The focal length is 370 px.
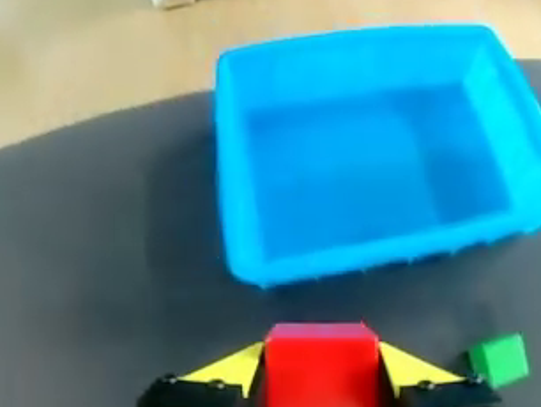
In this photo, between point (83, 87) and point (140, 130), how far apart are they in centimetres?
138.0

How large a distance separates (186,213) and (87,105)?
1.371 meters

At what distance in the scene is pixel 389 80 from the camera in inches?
11.65

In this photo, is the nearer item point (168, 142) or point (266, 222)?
point (266, 222)

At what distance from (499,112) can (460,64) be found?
2.27 inches

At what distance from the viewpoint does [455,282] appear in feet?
0.802

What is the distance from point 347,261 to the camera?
195mm

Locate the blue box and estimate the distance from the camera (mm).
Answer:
[384,170], 283 mm

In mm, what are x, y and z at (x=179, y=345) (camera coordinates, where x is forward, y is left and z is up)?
(258, 70, -105)

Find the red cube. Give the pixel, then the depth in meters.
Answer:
(322, 379), 0.088 meters

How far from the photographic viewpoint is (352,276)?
0.848ft

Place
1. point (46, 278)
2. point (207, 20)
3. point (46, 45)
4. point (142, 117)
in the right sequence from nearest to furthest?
point (46, 278) < point (142, 117) < point (207, 20) < point (46, 45)

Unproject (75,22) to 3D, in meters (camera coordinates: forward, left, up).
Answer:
(1.670, 1.106, 0.979)

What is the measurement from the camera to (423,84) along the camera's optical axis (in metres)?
0.301

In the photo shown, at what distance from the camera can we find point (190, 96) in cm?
34.7

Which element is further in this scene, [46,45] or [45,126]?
[46,45]

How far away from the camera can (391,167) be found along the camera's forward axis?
28.4 cm

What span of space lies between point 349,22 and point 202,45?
0.602 m

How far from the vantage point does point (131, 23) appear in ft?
5.103

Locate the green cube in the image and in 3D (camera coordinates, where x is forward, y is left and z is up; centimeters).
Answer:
(499, 356), at (19.3, -14.6, -10.1)
